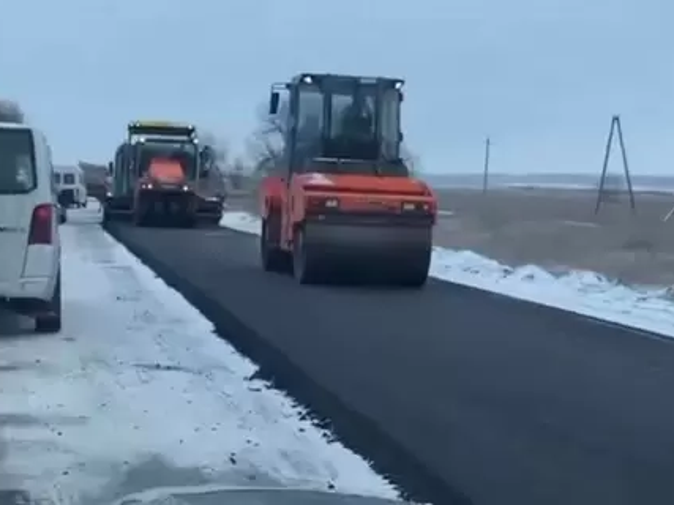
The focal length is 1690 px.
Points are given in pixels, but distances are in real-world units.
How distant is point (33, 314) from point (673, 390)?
6017 millimetres

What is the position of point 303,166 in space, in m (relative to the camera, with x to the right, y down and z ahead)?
(-0.49, -1.27, 25.00)

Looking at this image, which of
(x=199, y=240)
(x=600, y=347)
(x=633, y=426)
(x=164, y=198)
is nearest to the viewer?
(x=633, y=426)

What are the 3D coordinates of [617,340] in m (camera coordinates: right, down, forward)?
(2.76, 0.86, 16.67)

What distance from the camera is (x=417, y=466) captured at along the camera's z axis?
930 cm

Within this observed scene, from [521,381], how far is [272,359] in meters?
2.21

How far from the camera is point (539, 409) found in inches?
457

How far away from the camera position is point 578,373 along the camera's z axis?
1375 cm

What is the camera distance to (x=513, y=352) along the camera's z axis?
49.6ft

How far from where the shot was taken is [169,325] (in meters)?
17.0

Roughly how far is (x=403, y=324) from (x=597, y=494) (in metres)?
8.98

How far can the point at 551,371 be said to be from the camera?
1378 centimetres

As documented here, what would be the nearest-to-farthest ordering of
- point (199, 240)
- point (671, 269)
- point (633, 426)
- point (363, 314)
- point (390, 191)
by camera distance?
point (633, 426) < point (363, 314) < point (390, 191) < point (671, 269) < point (199, 240)

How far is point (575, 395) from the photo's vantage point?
40.6 feet

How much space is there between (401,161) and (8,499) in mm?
17201

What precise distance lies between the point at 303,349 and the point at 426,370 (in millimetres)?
1544

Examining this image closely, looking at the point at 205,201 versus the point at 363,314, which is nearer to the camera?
the point at 363,314

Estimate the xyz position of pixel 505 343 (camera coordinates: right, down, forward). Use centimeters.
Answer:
(159, 85, 1592)

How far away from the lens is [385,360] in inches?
557

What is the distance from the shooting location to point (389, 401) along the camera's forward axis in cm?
1174

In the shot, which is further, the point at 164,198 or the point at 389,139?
the point at 164,198

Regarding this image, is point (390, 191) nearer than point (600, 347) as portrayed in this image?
No

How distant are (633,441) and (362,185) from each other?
1297 cm
